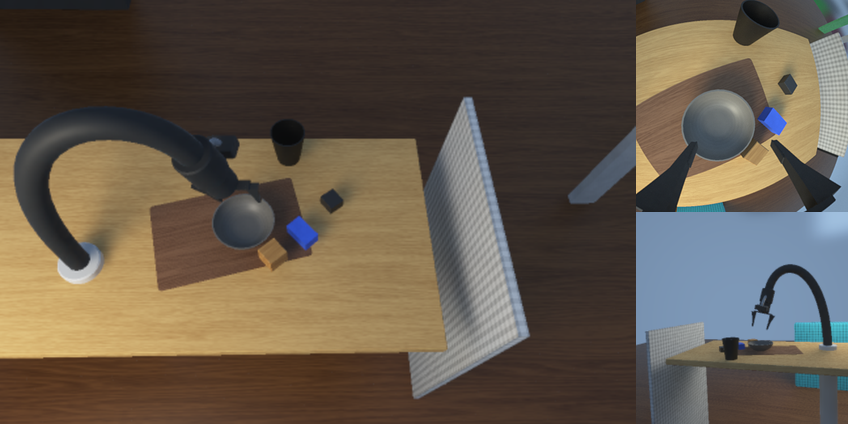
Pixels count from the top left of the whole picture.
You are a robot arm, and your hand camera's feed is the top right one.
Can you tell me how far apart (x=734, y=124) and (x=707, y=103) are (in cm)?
7.4

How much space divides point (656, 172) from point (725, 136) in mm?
216

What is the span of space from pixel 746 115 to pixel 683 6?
149.4 cm

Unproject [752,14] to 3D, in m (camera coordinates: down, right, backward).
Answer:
(-0.206, 0.033, -0.172)

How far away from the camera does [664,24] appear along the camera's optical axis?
2.191 ft

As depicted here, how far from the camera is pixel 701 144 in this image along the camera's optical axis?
0.628ft

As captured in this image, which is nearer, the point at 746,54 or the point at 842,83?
the point at 746,54

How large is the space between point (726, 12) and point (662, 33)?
4.060ft

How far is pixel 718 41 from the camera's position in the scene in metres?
0.208

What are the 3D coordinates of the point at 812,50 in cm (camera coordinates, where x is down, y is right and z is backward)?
(-27.7, 37.3, -40.4)

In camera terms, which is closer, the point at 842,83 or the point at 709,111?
the point at 709,111

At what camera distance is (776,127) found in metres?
0.237

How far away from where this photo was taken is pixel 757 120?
0.829 feet

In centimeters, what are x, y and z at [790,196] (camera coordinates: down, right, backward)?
(210.2, 124.4, -164.5)

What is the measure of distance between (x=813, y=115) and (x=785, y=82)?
0.221 m

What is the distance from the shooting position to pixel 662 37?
0.157 metres

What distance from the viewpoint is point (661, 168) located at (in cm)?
17.0

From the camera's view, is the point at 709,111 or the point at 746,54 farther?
the point at 746,54

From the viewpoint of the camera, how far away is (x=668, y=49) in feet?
0.549

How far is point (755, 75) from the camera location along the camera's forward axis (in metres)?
0.244

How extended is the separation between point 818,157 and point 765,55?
2.769 m
